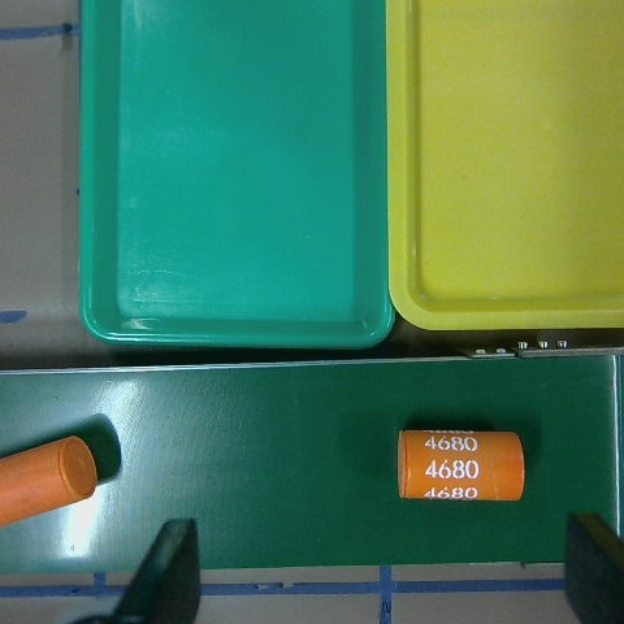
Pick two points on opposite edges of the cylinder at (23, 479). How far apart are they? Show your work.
Physical size ≈ 4.5 cm
Edge pixels: (15, 453), (35, 514)
Size in the image = √((35 - 15)² + (514 - 453)²) = 64 px
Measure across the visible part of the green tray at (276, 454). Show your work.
Physical size ≈ 15.0 cm
Edge pixels: (266, 364), (271, 565)
Size in the image = √((271 - 266)² + (565 - 364)²) = 201 px
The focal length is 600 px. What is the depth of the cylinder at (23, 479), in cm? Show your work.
Depth = focal length · physical size / size in the image = 600 · 4.5 / 64 = 42.2 cm
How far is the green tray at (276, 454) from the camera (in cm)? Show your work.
Depth = focal length · physical size / size in the image = 600 · 15.0 / 201 = 44.8 cm
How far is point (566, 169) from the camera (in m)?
0.50
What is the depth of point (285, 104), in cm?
49.9
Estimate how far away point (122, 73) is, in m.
0.50
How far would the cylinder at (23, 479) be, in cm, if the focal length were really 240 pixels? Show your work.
Depth = focal length · physical size / size in the image = 240 · 4.5 / 64 = 16.9 cm
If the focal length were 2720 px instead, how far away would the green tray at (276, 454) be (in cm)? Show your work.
Depth = focal length · physical size / size in the image = 2720 · 15.0 / 201 = 203.0 cm
